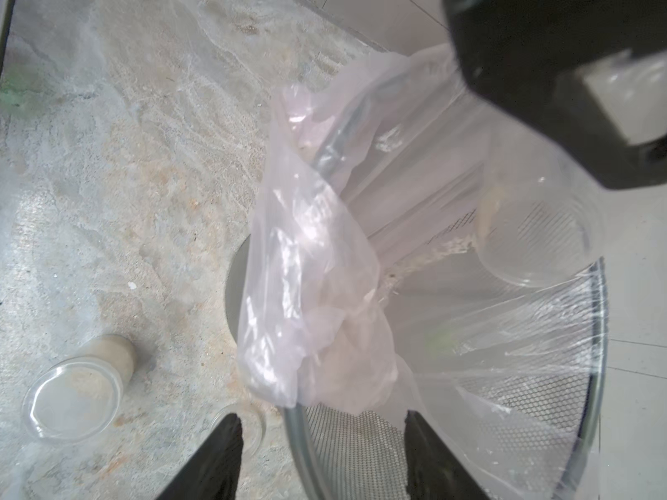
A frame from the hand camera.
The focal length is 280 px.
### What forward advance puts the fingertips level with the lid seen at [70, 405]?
2.9 in.

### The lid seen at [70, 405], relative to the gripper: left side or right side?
Left.

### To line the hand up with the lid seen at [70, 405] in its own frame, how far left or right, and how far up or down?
7.0 in to the left and 3.3 in down.

